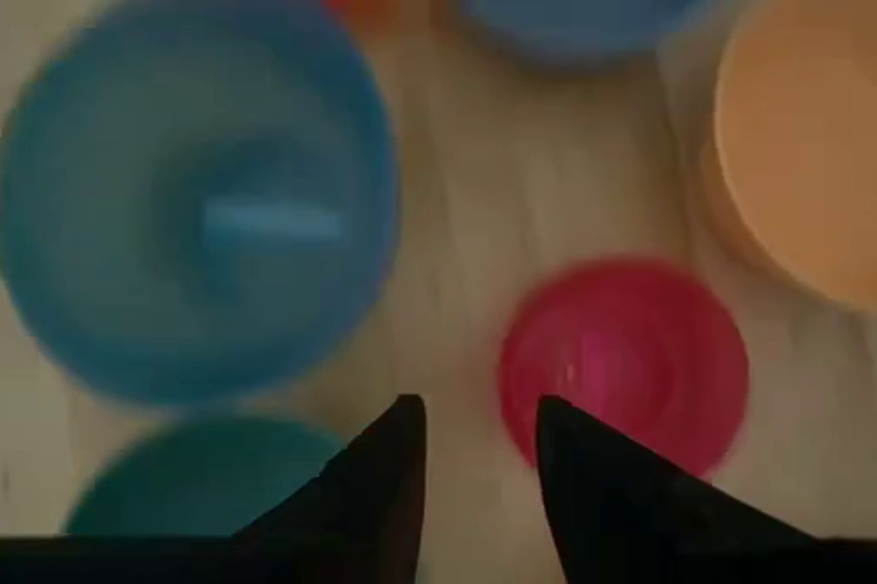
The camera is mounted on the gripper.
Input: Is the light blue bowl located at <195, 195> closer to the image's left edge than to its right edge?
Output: yes
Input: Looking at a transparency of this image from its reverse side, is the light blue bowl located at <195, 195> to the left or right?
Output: right
